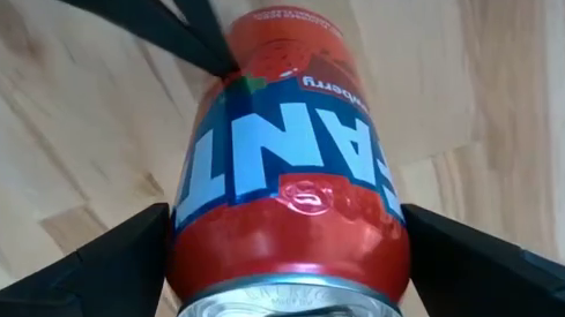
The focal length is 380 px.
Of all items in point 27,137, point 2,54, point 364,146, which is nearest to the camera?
point 364,146

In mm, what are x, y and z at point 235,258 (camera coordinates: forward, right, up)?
(76, -10, -20)

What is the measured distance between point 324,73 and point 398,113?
0.099 meters

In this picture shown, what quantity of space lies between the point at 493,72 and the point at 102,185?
22.1 centimetres

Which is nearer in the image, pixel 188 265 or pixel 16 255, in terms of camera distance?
pixel 188 265

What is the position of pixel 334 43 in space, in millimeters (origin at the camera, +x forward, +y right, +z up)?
(136, 19, 42)

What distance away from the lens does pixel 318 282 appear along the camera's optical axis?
0.074m

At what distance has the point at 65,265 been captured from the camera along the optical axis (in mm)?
64

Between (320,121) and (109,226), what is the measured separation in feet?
0.617

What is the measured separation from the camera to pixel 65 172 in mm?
211

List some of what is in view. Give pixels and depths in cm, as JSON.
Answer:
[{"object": "tilted red can", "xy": [288, 248], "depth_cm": 7.5}]

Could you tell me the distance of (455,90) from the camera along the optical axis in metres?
0.194

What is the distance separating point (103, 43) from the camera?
17.8 centimetres

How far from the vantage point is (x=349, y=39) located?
180 mm

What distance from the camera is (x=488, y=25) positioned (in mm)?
179

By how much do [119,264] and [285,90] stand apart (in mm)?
61

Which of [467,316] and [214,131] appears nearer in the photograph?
[467,316]

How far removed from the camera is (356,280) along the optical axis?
0.077 m
